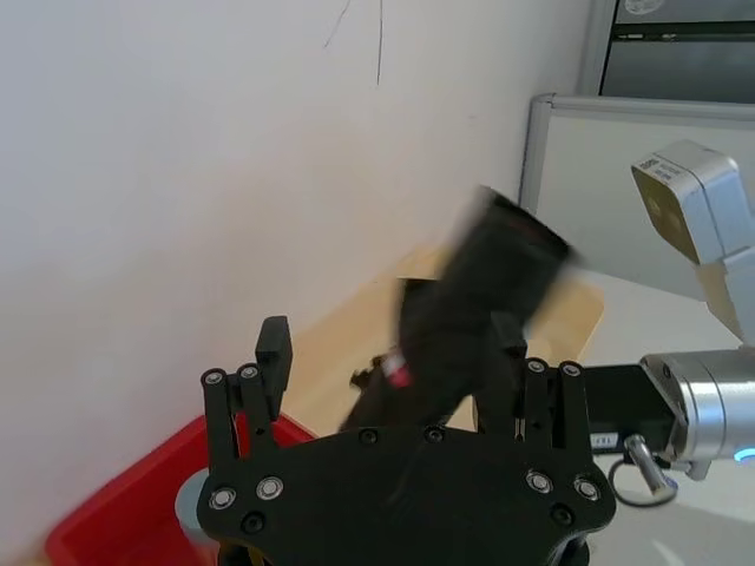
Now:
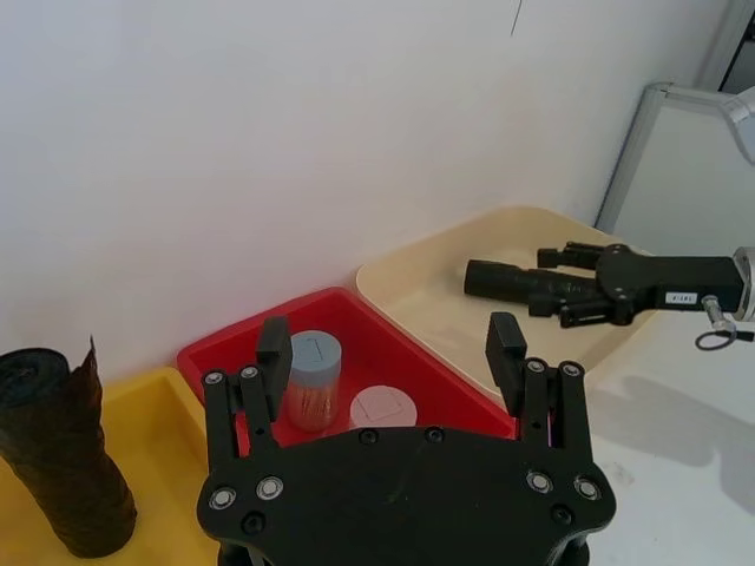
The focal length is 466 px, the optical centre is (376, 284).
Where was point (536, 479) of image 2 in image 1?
on the gripper
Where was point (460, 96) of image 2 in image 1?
[338, 156]
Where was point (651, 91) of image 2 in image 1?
[537, 104]
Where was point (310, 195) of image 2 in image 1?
[181, 307]
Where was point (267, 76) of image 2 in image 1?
[82, 197]
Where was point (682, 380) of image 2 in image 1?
hidden
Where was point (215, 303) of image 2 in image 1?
[83, 464]
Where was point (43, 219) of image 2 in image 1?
out of view
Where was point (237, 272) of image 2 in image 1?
[105, 420]
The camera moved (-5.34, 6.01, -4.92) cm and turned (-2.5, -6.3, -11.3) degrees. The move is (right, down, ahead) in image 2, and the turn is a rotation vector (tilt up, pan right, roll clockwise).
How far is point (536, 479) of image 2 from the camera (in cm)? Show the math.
Same point in image 1: it moves with the camera, so can't triangulate
Estimated depth ≈ 10.6 cm
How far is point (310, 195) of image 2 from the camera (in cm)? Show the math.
Same point in image 1: (181, 307)
Lens distortion: small
Corrected for the turn = (181, 307) rotated by (2.5, 6.3, 11.3) degrees = (240, 254)
Disparity in x = 240 - 310 = -70 px
Pixels from centre = 240 - 376 = -136 px
Depth = (focal length · move right - pixels from centre · move ahead) / disparity = (466 · (-5.34) - (-136) · (-4.92)) / (-70) = (-2488.44 - 669.12) / (-70) = -3157.56 / (-70) = 45.1 cm
